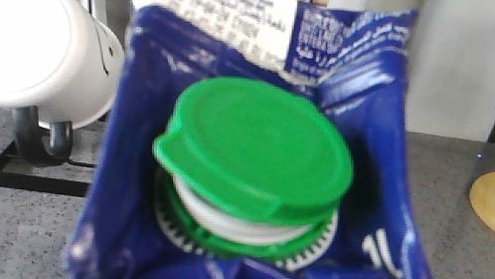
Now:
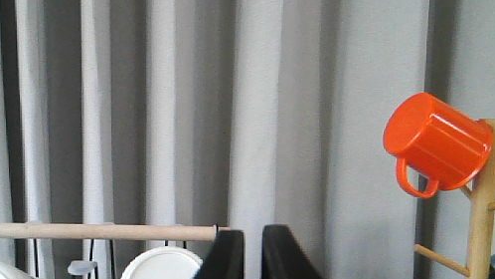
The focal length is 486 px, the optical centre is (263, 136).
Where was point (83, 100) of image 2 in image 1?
out of view
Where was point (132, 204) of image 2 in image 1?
out of view
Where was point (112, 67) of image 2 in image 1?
out of view
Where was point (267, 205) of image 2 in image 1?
out of view
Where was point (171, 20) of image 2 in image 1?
out of view
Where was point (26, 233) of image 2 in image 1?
out of view
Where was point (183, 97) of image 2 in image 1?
out of view
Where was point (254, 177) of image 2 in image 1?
out of view
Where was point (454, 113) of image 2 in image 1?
out of view
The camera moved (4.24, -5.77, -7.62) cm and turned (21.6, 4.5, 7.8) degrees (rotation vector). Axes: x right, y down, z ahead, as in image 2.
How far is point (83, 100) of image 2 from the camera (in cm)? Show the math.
Same point in image 1: out of view, so can't triangulate
Estimated depth ≈ 55.1 cm
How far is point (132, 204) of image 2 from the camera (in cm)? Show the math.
Same point in image 1: out of view, so can't triangulate
Estimated depth ≈ 60.7 cm
